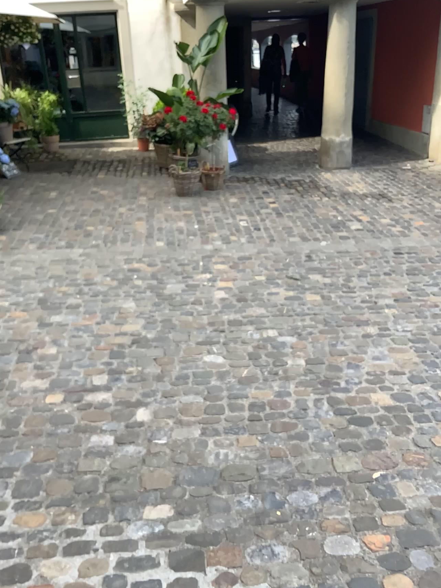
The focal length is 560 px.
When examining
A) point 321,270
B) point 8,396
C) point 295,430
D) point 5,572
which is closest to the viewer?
point 5,572

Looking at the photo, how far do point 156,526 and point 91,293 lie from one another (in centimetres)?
213

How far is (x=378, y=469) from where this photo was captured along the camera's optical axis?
86.6 inches

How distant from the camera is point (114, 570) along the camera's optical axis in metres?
1.77

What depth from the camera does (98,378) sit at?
280cm

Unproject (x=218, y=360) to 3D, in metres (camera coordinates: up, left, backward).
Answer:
(-0.36, 0.01, -2.99)

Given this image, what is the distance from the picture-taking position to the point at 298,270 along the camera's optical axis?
423 centimetres

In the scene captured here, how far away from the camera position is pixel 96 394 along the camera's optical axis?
267 centimetres

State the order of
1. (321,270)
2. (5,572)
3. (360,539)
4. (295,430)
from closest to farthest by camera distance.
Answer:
(5,572) < (360,539) < (295,430) < (321,270)

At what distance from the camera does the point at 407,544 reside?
1867 millimetres

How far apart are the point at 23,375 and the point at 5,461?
2.13 ft

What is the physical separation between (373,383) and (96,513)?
1462 millimetres

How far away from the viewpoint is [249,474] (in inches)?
85.6

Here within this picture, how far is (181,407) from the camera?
2.59 m

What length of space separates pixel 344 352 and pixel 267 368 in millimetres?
466

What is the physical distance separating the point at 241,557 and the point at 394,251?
132 inches

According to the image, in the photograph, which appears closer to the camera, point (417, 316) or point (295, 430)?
point (295, 430)

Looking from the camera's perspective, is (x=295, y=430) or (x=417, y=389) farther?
(x=417, y=389)

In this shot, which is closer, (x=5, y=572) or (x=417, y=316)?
(x=5, y=572)

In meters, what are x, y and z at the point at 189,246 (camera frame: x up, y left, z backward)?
(0.40, 0.26, -4.71)

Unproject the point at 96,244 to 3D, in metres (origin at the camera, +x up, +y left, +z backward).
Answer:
(0.43, 1.07, -4.79)

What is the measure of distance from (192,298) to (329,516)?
1998 millimetres

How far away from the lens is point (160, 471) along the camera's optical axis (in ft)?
7.17
